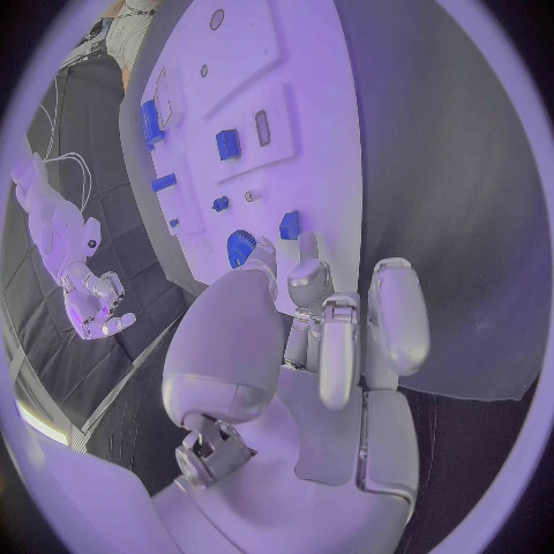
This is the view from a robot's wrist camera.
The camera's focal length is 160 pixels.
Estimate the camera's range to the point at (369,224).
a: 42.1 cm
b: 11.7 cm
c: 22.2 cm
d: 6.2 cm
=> b
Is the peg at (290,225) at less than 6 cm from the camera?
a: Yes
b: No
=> b
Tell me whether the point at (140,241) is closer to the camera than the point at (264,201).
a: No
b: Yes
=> a
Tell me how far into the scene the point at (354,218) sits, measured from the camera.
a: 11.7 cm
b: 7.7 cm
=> a
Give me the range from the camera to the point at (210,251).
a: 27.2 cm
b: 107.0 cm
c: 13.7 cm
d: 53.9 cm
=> a
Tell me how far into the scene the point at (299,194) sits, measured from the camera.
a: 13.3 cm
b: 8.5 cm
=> a
